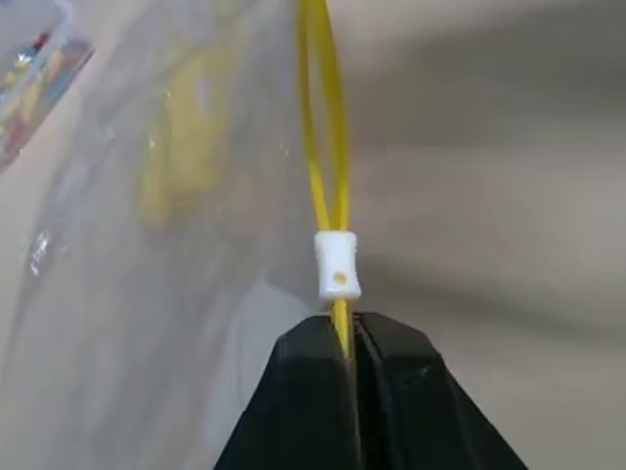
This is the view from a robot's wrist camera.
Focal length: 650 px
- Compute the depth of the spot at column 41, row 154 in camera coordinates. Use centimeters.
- The camera is 34.7 centimeters from the spot at column 41, row 154.
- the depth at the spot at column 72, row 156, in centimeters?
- It's 31.7 centimeters away.
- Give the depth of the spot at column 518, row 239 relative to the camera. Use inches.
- 6.4 inches.
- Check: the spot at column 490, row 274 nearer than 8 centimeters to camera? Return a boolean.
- False
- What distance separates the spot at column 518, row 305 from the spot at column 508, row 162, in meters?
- Estimated: 0.043 meters.
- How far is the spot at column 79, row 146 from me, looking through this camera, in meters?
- 0.316 meters from the camera.
